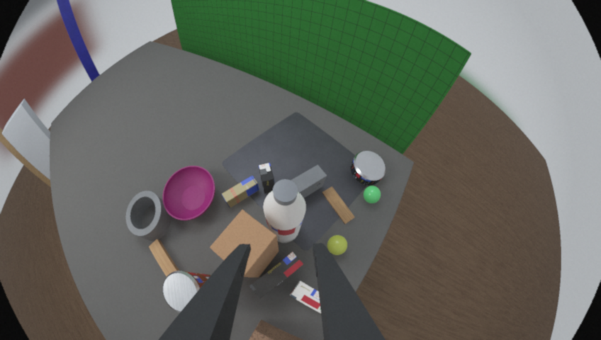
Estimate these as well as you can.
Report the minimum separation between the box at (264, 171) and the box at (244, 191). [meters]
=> 0.009
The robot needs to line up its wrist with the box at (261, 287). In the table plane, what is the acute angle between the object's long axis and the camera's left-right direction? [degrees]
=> 41
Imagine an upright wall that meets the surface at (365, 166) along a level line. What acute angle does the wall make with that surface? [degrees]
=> 90
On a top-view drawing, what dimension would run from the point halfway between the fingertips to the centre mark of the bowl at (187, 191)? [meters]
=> 0.248
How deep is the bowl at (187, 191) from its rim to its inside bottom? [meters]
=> 0.034
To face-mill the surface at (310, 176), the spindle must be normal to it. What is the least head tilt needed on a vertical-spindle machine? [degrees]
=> 0
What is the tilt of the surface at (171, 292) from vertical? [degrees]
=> 90
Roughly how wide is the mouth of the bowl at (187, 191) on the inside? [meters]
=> 0.123
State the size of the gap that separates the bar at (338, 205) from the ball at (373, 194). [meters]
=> 0.044
